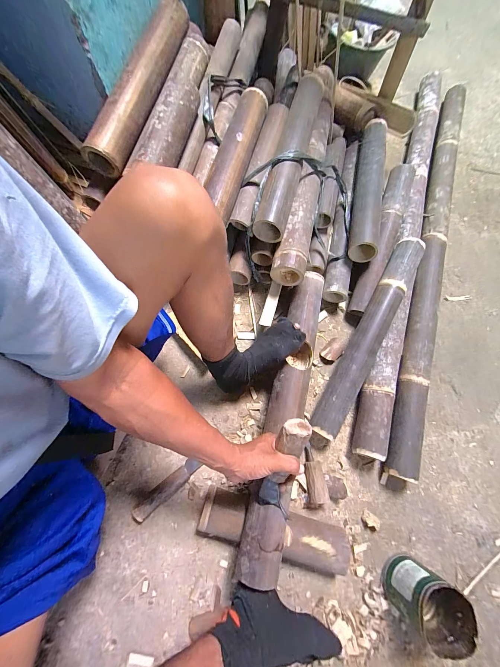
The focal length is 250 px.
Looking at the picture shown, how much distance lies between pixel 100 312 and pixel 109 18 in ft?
2.473

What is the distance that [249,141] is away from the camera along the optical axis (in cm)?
63.7

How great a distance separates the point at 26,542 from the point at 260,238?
672 mm

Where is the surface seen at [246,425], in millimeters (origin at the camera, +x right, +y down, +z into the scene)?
(-9, 229, 628)

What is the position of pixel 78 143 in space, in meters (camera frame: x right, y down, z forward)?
(-0.459, -0.508, 0.676)

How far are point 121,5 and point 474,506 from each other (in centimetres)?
138.9

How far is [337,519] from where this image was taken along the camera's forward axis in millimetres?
563

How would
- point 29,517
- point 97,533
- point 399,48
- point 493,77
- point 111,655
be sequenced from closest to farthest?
point 29,517
point 97,533
point 111,655
point 399,48
point 493,77

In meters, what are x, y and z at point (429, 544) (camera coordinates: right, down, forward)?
(0.392, 0.460, 0.552)

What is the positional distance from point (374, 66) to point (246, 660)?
5.240 feet

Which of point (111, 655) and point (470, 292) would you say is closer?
point (111, 655)

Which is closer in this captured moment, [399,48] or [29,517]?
[29,517]

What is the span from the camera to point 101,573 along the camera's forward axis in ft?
1.671

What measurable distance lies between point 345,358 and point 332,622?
0.522m

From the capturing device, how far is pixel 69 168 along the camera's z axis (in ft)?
2.308

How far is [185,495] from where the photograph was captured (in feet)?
1.857

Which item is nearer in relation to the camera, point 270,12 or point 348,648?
point 348,648

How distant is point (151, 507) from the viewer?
52.9 centimetres

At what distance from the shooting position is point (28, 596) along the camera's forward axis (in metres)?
0.305

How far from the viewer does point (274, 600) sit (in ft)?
1.461

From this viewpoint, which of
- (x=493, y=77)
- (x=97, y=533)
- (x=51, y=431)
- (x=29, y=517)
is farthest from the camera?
(x=493, y=77)

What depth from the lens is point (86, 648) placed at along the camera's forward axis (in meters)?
0.475

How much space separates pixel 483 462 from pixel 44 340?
0.880 m
